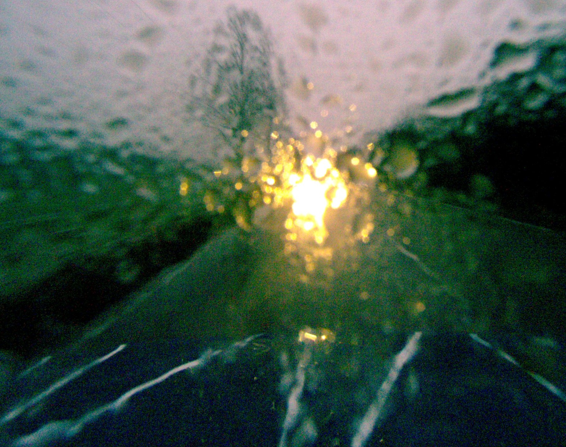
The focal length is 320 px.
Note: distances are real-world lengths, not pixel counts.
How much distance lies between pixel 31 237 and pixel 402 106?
33.8 metres

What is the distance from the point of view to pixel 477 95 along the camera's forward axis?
26097 mm

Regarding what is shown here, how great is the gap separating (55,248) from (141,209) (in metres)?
14.7

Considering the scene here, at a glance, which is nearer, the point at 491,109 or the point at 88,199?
the point at 491,109

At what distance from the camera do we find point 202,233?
922cm

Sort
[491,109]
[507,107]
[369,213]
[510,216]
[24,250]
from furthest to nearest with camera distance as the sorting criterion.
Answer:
[491,109] → [507,107] → [24,250] → [369,213] → [510,216]

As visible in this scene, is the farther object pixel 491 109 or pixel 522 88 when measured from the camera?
pixel 491 109

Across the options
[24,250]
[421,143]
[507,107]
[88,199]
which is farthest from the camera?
[88,199]

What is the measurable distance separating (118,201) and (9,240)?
2215cm

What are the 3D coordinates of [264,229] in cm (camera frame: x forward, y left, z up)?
(948, 48, -12)

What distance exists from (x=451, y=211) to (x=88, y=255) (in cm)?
1299

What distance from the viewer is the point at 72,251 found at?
42.2 ft

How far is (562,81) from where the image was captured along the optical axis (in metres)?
17.1

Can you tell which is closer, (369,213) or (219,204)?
(369,213)

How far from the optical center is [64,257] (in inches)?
464

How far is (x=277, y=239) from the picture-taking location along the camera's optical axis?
797 centimetres

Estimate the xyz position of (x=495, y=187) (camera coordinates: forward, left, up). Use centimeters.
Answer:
(1860, -1344, 224)

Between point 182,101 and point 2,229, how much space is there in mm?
12534

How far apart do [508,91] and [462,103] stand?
9592 millimetres

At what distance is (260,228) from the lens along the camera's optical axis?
381 inches

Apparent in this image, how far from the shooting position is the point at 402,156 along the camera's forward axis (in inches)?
1321

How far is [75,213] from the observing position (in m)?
26.9

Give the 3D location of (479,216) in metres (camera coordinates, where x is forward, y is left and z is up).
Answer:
(9.99, -6.57, 0.24)
